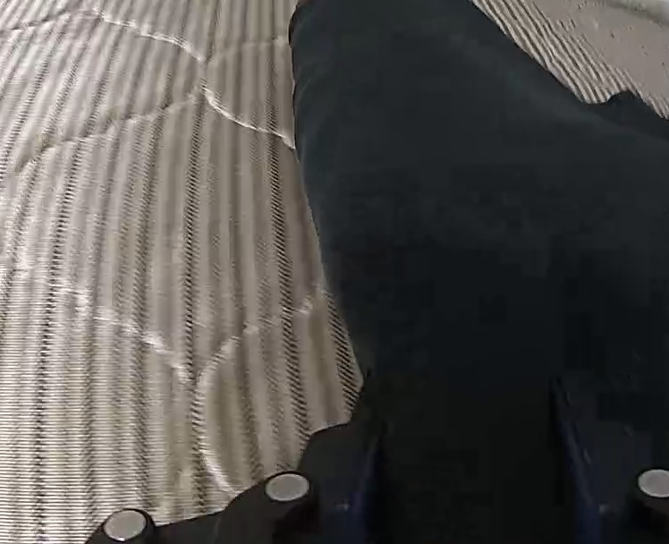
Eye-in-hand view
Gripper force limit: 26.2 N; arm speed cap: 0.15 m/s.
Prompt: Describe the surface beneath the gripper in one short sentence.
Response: It is a pale, striped, quilted surface that looks like a mattress.

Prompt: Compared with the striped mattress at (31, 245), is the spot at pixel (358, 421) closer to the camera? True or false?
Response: True

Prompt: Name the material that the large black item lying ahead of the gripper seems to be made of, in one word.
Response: Fabric

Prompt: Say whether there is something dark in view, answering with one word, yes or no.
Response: Yes

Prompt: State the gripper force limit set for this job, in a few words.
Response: 26.2 N

